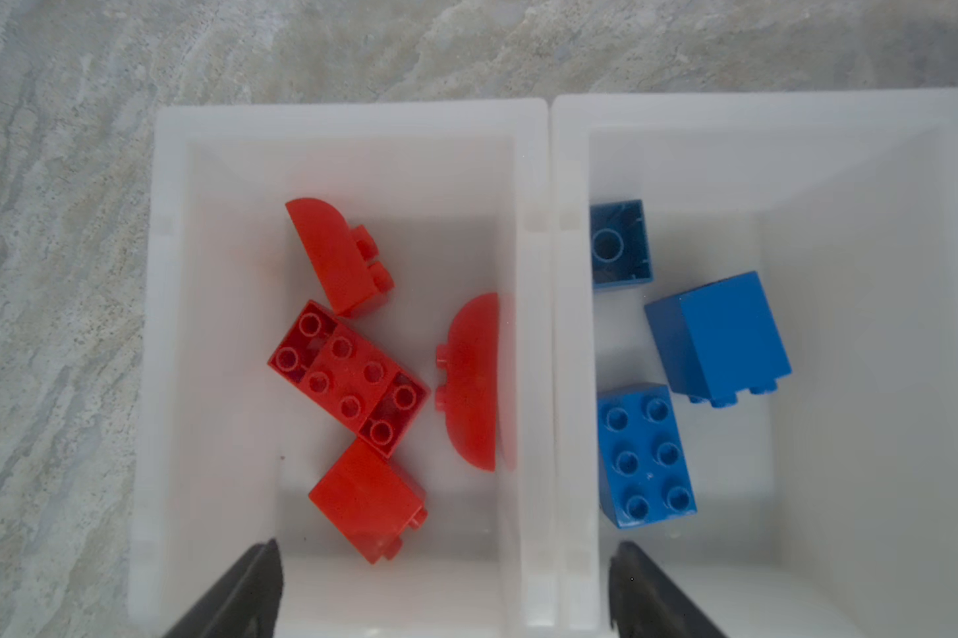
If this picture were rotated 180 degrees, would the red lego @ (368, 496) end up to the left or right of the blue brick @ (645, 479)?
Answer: right
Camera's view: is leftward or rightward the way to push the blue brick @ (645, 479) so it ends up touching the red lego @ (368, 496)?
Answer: leftward
